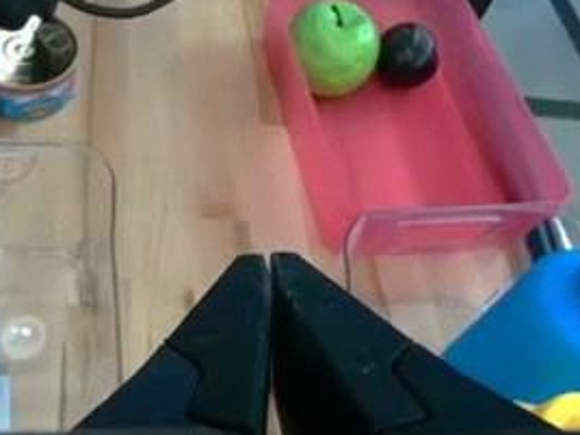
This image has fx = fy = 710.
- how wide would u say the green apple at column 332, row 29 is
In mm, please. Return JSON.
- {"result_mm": 70}
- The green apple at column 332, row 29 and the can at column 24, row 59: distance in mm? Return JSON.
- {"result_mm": 245}
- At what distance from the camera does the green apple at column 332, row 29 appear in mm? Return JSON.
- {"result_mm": 576}
